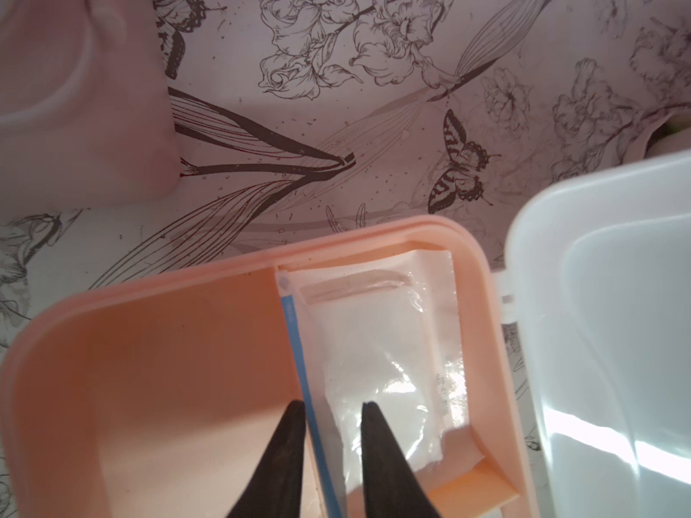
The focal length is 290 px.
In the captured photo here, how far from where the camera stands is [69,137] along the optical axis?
0.314 feet

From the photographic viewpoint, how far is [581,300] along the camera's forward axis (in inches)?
4.54

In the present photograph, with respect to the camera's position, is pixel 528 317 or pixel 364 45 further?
pixel 364 45

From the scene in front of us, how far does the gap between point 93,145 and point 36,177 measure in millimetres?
36

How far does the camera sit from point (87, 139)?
0.102 m

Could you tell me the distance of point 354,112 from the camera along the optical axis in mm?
238

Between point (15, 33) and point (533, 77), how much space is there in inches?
14.44

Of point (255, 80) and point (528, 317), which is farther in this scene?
point (255, 80)

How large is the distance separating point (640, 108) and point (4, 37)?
497 millimetres

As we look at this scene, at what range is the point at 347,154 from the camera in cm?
23.6

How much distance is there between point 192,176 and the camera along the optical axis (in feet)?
0.668

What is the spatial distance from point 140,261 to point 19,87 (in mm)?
141

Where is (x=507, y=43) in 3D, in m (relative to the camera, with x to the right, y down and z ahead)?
(0.156, -0.195, 0.283)

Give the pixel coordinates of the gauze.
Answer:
[382,350]

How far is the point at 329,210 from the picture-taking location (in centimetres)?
23.1

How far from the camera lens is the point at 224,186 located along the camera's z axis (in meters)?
0.210

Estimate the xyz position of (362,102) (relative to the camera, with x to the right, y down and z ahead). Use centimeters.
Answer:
(1.4, -12.2, 24.1)

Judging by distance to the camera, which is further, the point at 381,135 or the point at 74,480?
the point at 381,135
